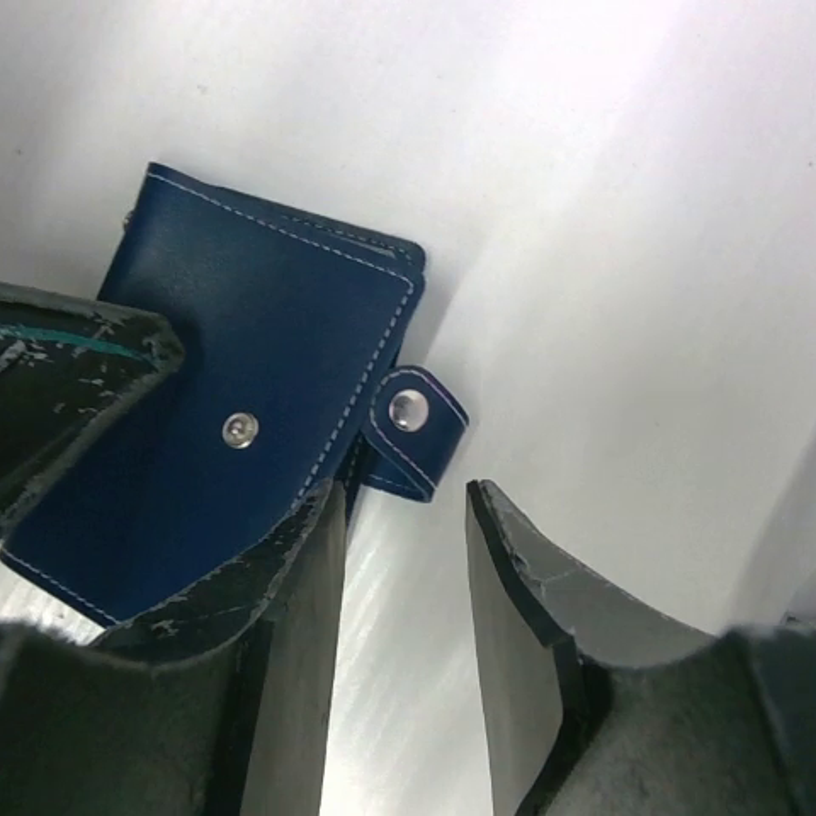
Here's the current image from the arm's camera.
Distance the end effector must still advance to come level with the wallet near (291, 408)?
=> around 2.7 centimeters
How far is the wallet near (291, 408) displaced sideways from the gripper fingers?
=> 2.6 centimeters left
